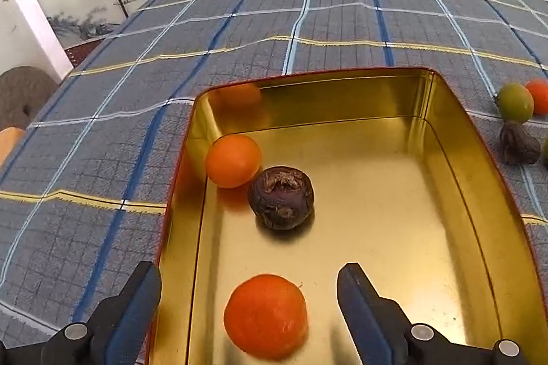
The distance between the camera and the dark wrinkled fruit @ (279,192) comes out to 18.4cm.
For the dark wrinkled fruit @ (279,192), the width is 3.8cm.
